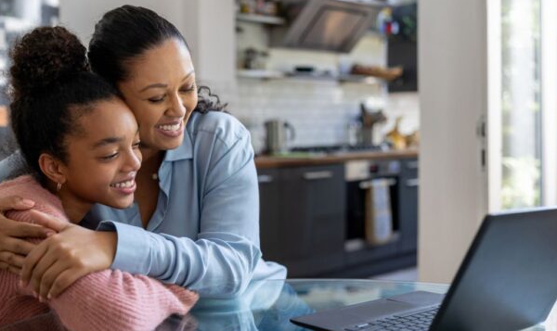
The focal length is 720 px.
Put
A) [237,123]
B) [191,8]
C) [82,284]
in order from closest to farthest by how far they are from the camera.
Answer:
[82,284] < [237,123] < [191,8]

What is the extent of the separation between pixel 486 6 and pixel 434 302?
193 centimetres

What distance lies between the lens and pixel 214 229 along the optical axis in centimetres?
150

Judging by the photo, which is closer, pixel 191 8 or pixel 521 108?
pixel 521 108

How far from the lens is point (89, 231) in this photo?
1.17 m

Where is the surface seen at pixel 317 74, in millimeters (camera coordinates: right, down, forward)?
(323, -766, 6107)

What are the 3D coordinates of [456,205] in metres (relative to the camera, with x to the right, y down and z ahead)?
(0.78, 0.17, 3.22)

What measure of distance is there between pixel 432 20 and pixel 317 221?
2.18 meters

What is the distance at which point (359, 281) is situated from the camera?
169cm

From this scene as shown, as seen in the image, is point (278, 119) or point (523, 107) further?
point (278, 119)

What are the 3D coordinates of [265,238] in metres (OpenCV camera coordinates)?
(-0.08, 0.49, 4.83)

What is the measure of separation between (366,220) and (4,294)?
4.44 m

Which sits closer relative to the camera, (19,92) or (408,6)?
(19,92)

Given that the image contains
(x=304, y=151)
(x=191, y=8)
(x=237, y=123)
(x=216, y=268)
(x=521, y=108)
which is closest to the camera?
(x=216, y=268)

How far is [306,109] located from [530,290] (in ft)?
17.4

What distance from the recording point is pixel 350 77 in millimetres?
6439

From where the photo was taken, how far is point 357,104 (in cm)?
683

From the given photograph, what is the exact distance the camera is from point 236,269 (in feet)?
4.52

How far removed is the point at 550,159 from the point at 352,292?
1848 millimetres

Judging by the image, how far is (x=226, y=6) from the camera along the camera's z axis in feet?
15.8

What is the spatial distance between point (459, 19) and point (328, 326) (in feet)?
7.63

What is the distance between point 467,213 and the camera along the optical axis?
3.19 m

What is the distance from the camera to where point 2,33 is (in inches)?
137
